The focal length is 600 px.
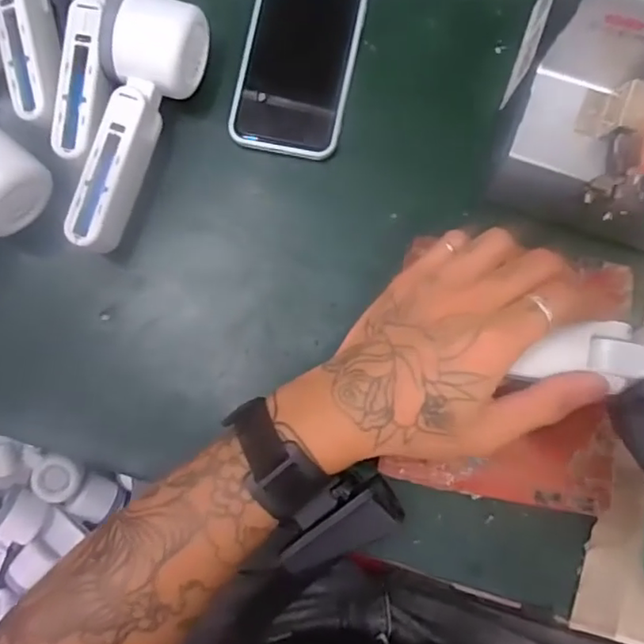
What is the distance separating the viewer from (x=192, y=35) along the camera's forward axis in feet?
1.20

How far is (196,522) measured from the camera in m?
0.30

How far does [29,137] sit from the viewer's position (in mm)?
413

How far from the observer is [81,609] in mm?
293

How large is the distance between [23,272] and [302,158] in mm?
196

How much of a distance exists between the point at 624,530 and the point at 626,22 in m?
0.28

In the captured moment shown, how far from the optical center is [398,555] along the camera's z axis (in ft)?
1.23

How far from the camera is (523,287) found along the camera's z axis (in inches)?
11.77

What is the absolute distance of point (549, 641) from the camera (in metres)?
0.51

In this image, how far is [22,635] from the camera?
29.5 centimetres

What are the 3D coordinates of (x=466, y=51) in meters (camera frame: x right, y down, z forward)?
(0.099, -0.185, 0.405)

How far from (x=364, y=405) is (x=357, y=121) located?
0.20m

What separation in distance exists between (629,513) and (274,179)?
303 mm

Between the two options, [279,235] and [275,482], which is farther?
[279,235]

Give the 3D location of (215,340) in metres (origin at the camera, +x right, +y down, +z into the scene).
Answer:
(-0.069, 0.012, 0.387)

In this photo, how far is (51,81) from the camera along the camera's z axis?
14.62 inches

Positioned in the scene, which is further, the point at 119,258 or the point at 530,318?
the point at 119,258

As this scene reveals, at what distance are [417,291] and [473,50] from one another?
7.81 inches

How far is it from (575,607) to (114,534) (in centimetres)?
27.4

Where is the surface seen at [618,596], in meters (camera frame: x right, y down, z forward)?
(0.177, 0.164, 0.366)
